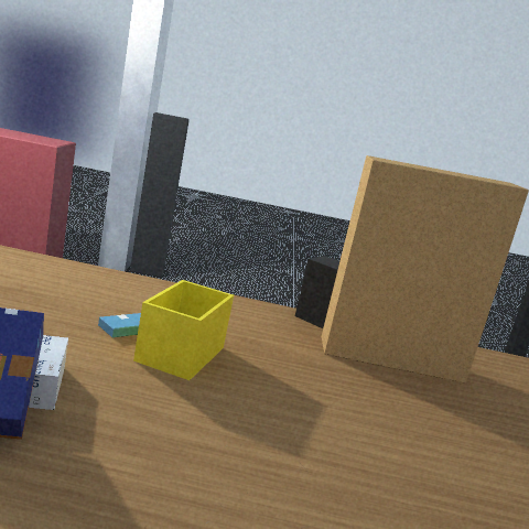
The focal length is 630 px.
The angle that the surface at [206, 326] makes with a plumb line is 0 deg.
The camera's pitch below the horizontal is 15 deg.
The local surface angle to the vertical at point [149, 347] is 0 deg.
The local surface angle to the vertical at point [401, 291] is 0 deg.
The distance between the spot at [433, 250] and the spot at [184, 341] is 276 mm.
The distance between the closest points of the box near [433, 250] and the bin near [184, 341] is 115 mm.
